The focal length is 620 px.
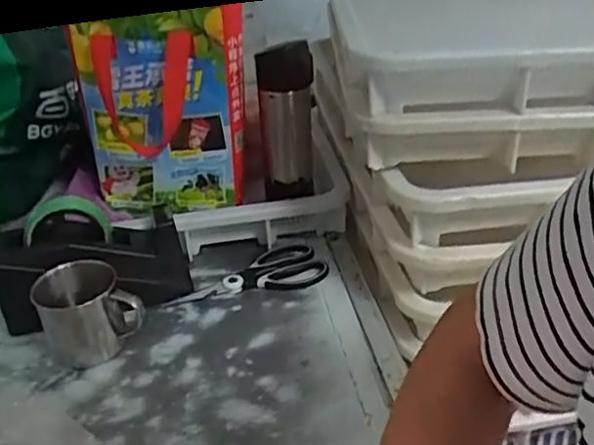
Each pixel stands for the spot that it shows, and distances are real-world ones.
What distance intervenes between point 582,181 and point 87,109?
0.559 metres

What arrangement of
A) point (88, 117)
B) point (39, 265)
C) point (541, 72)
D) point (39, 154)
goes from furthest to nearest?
point (39, 154), point (88, 117), point (39, 265), point (541, 72)

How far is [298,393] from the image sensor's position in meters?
0.582

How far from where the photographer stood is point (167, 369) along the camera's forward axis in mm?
625

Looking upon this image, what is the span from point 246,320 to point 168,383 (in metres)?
0.114

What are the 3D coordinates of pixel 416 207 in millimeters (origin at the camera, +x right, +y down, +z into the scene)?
(109, -14, 568)

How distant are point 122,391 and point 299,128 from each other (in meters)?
0.360

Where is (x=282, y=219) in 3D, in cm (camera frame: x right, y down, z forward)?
(-1.8, -0.4, 78.0)

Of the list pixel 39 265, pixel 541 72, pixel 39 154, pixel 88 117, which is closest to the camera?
pixel 541 72

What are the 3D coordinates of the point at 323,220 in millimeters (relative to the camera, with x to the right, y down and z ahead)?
(34, -3, 795)

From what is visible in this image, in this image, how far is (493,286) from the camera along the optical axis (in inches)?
14.82

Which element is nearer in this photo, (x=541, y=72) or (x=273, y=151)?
(x=541, y=72)

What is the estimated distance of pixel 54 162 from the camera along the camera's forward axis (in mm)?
852

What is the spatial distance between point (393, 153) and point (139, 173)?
33.1 centimetres

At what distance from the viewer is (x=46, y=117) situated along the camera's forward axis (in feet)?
2.541

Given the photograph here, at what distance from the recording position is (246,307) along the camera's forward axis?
70.3 centimetres

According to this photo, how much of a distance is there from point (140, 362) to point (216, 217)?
0.203m

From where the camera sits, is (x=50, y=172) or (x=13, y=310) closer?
(x=13, y=310)

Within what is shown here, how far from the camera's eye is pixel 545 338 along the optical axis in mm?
333

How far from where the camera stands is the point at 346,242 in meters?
0.807

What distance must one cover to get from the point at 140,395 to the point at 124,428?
4.0 cm

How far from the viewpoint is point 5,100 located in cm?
72.7

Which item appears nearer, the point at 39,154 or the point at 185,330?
the point at 185,330
